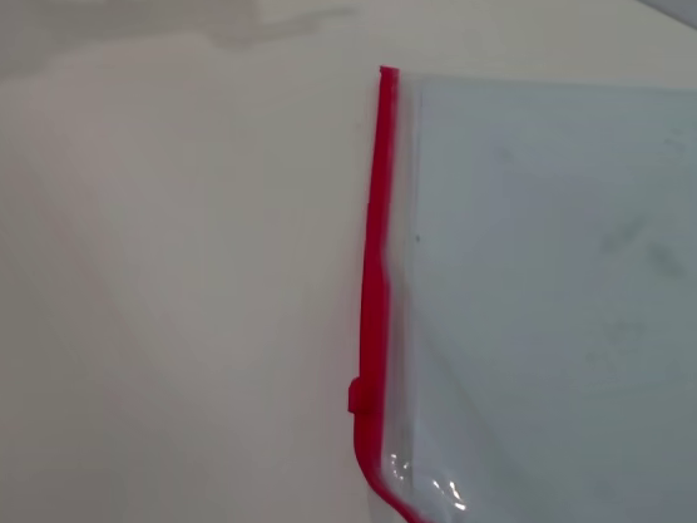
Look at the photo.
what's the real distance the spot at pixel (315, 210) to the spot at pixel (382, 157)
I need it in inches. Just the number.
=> 1.8
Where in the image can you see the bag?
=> (564, 315)
